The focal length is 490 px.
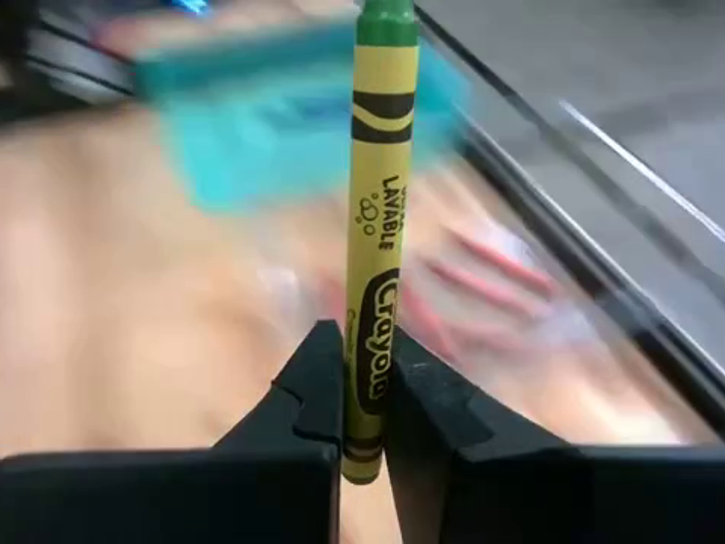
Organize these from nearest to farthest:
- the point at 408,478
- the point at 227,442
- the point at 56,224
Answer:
the point at 227,442
the point at 408,478
the point at 56,224

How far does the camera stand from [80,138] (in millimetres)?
456

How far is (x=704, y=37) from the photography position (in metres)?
2.531

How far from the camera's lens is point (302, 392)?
7.3cm

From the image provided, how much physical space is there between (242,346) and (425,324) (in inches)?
4.96

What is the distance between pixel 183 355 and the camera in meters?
0.318

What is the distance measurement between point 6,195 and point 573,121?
2.088 meters

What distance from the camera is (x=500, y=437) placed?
63mm

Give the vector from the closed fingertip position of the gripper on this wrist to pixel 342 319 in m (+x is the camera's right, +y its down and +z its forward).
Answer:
(-0.017, 0.015, 0.226)

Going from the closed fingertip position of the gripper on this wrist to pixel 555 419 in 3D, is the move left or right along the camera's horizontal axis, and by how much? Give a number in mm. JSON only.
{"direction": "right", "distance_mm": 115}

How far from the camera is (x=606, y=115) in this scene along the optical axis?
6.858 ft

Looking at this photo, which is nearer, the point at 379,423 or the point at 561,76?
the point at 379,423

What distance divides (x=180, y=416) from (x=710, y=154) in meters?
2.246

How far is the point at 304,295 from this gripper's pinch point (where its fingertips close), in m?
0.250

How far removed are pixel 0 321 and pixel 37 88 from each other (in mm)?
254

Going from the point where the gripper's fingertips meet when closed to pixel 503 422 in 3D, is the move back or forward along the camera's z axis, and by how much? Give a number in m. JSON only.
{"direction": "back", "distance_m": 0.043}

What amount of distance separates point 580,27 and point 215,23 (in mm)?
2537

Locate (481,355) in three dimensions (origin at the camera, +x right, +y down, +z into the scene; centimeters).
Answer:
(7.8, 5.5, 33.2)

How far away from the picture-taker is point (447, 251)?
1.277 feet

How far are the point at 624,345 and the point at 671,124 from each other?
2.126m

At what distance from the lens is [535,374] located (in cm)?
32.9

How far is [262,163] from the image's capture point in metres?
0.445

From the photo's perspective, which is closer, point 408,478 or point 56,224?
point 408,478

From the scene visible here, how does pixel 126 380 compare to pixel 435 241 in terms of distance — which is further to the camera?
pixel 435 241

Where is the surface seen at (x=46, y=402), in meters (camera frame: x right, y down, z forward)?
(-0.198, 0.082, 0.291)

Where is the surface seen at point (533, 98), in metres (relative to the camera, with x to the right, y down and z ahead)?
(0.727, -0.739, 2.143)

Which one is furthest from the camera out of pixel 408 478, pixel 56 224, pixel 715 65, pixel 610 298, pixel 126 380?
pixel 715 65
